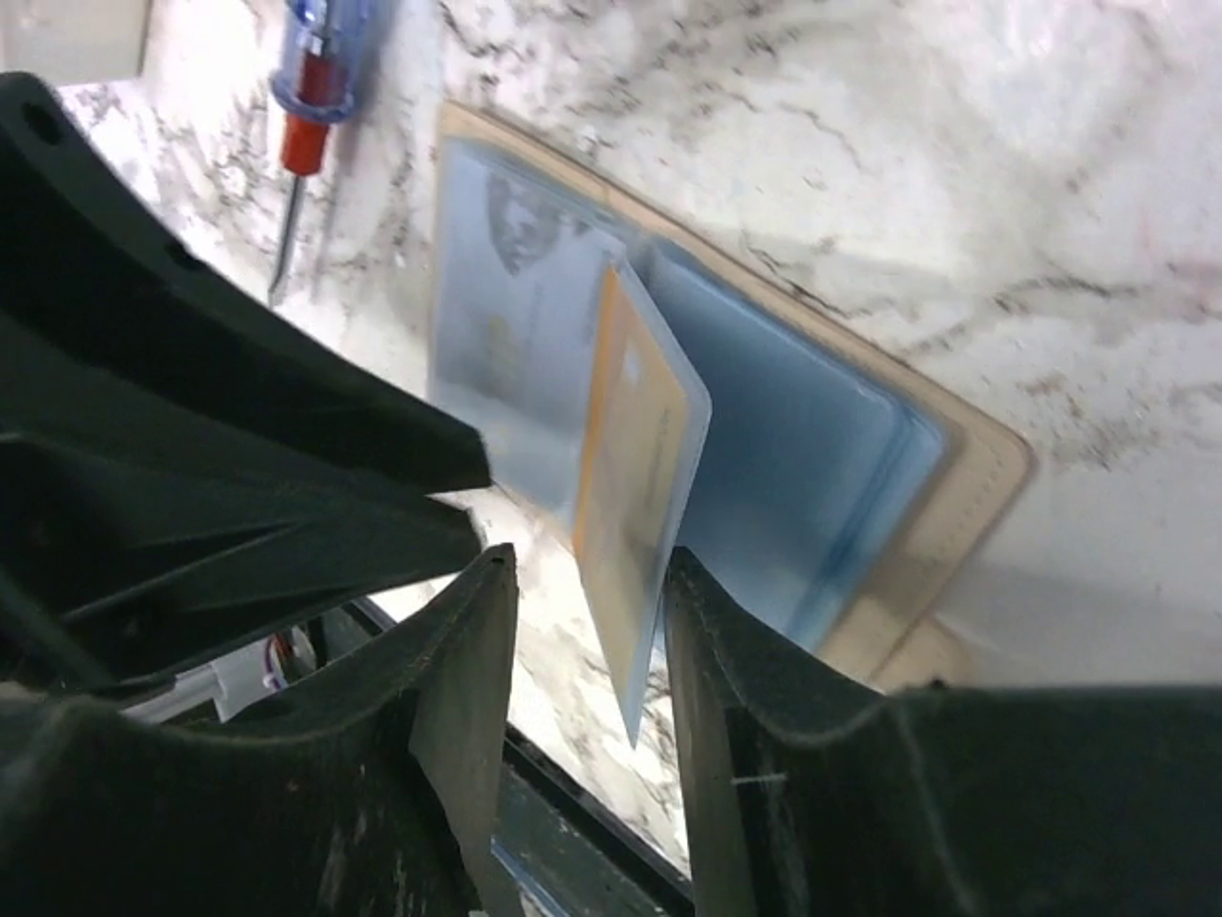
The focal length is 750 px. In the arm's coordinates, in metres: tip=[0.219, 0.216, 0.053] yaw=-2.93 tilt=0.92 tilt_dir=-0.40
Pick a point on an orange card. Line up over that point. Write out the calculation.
Orange card: pixel (631, 478)
Where the gripper would land: (631, 541)
Gap right in the picture ≈ -0.002 m
Gap up in the picture ≈ 0.014 m
Picture right, in the arm's axes = (cos(yaw), sin(yaw)) = (cos(-2.93), sin(-2.93)) = (-0.978, -0.210)
Picture up, in the arm's axes = (-sin(yaw), cos(yaw)) = (0.210, -0.978)
Move = gap right × picture right + gap up × picture up = -0.002 × (-0.978, -0.210) + 0.014 × (0.210, -0.978) = (0.005, -0.013) m
Target = tip + move = (0.219, 0.216) + (0.005, -0.013) = (0.224, 0.203) m
Length of the move = √(0.005² + (-0.013)²) = 0.014 m
Already lined up (within 0.02 m)? 0.014 < 0.02, so yes
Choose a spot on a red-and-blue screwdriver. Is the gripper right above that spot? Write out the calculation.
Red-and-blue screwdriver: pixel (316, 77)
Where the gripper would land: (631, 541)
Gap right in the picture ≈ -0.137 m
Gap up in the picture ≈ 0.098 m
Picture right, in the arm's axes = (cos(yaw), sin(yaw)) = (cos(-2.93), sin(-2.93)) = (-0.978, -0.210)
Picture up, in the arm's axes = (-sin(yaw), cos(yaw)) = (0.210, -0.978)
Move = gap right × picture right + gap up × picture up = -0.137 × (-0.978, -0.210) + 0.098 × (0.210, -0.978) = (0.155, -0.067) m
Target = tip + move = (0.219, 0.216) + (0.155, -0.067) = (0.374, 0.149) m
Length of the move = √(0.155² + (-0.067)²) = 0.169 m
Lined up (within 0.02 m)? 0.169 ≥ 0.02, so no
